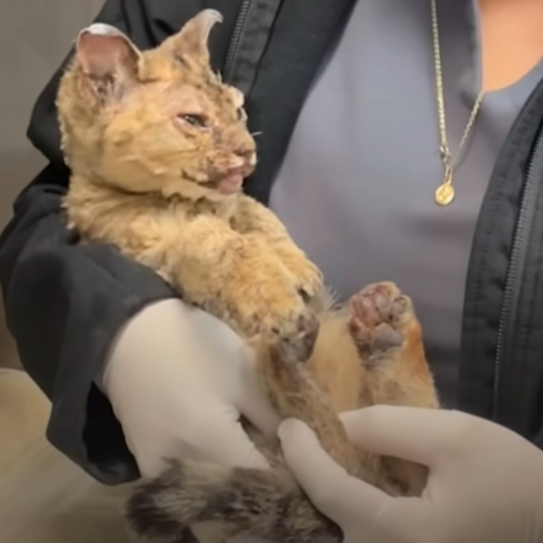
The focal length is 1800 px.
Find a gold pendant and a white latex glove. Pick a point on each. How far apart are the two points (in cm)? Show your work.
Gold pendant: pixel (445, 189), depth ≈ 94.1 cm
White latex glove: pixel (185, 389), depth ≈ 90.5 cm
Offset in the image plane ≈ 16.9 cm
Depth offset = 94.1 - 90.5 = 3.6 cm
Total distance = √(offset in the image plane² + depth offset²) = √(16.9² + 3.6²) = 17.3 cm
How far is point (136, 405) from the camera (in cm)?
91.3
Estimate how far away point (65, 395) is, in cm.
92.5
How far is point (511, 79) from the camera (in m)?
0.95
